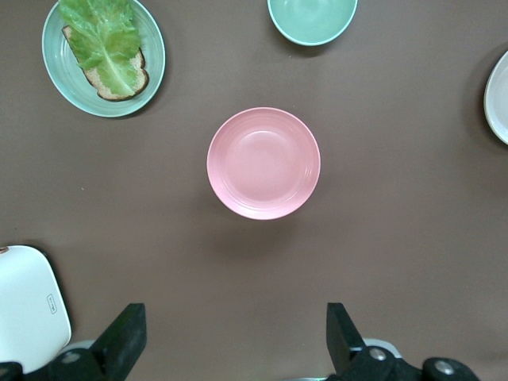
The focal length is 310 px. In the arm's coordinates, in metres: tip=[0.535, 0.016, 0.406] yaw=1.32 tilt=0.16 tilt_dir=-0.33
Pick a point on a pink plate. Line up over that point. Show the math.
Pink plate: pixel (263, 163)
Going straight down, the gripper lands at: (253, 172)
Offset right in the picture: about 0.020 m
Offset up in the picture: about 0.016 m
Picture right, in the arm's axes = (cos(yaw), sin(yaw)) = (cos(1.32), sin(1.32)) = (0.248, 0.969)
Picture up, in the arm's axes = (-sin(yaw), cos(yaw)) = (-0.969, 0.248)
Move = offset right * picture right + offset up * picture up = 0.020 * (0.248, 0.969) + 0.016 * (-0.969, 0.248) = (-0.011, 0.023) m
Target = tip + move = (0.535, 0.016) + (-0.011, 0.023) = (0.524, 0.039) m
Distance to move = sqrt((-0.011)^2 + 0.023^2) = 0.025 m
Lined up before the move (within 0.02 m)? 0.025 >= 0.02, so no
